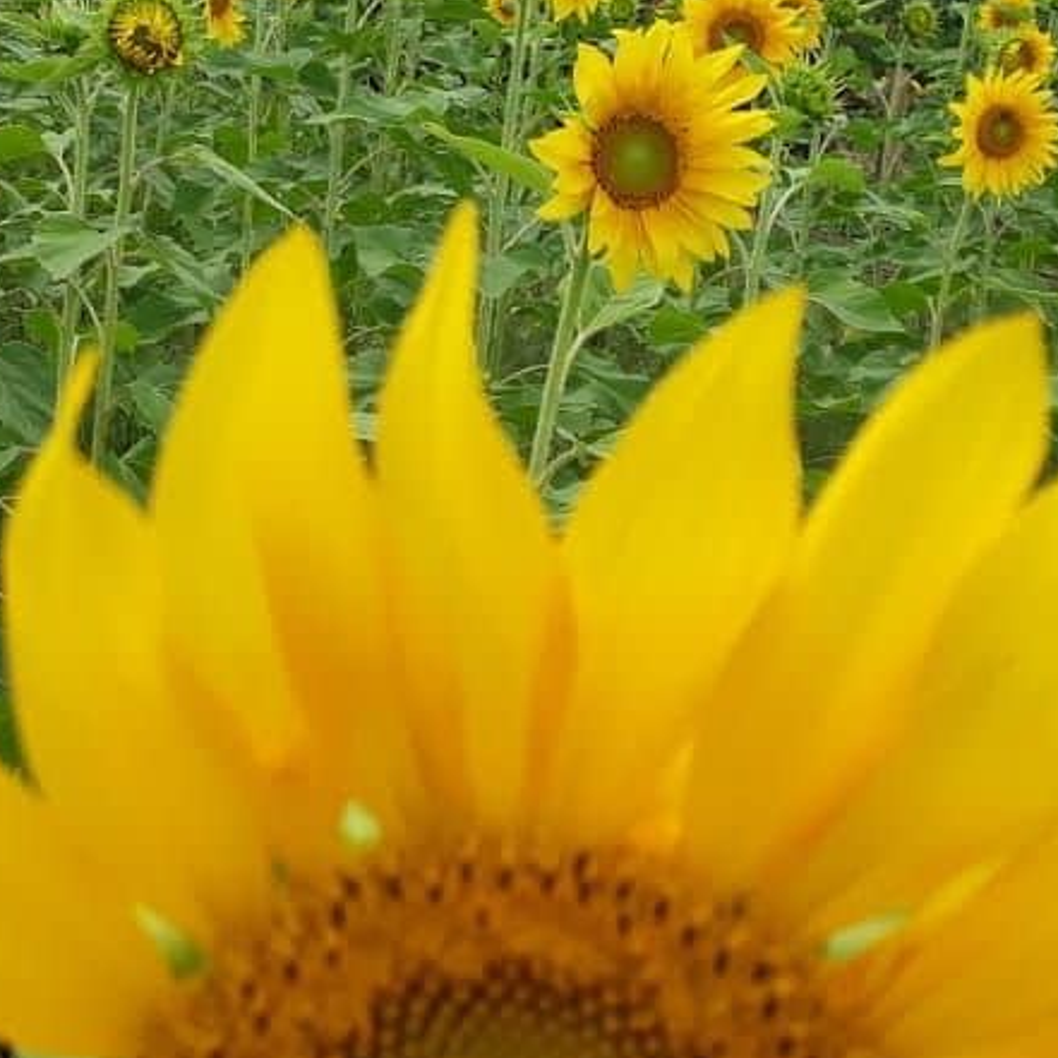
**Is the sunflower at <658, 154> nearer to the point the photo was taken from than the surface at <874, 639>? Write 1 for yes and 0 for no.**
0

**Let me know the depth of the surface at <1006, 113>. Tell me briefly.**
The depth is 3.386 meters.

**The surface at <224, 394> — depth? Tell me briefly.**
The surface at <224, 394> sits about 1.124 meters away.

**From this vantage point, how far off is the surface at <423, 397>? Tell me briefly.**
The depth is 1.130 meters.

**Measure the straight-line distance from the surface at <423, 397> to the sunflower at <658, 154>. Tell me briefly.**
It comes to 1.274 meters.

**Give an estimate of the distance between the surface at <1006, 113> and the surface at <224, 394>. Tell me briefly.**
Straight line: 2.369 meters.

